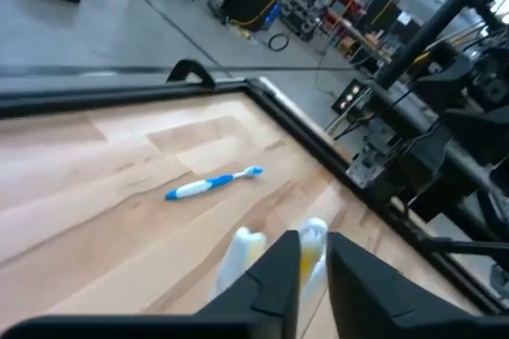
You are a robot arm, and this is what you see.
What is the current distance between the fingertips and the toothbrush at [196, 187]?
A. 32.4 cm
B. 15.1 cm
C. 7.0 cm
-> A
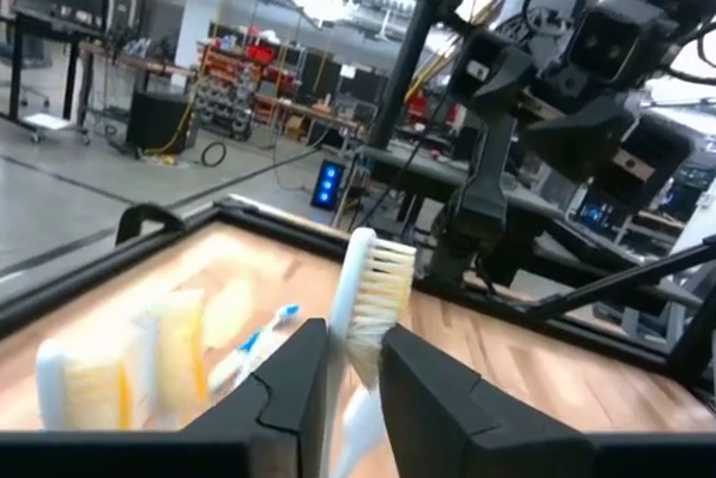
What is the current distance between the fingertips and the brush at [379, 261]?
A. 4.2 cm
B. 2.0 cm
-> B
